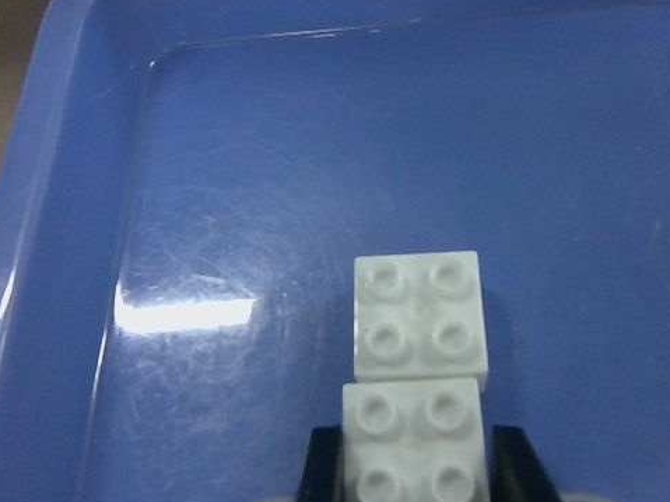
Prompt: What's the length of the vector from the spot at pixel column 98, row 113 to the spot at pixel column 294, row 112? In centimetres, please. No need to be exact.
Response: about 6 centimetres

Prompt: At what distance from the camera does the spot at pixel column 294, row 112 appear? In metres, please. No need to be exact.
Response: about 0.22 metres

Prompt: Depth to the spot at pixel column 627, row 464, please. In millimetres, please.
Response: about 157 millimetres

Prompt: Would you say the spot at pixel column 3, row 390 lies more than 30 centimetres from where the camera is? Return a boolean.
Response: false

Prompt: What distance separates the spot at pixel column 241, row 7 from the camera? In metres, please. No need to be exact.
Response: about 0.23 metres

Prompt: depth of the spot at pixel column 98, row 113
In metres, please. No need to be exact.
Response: about 0.21 metres

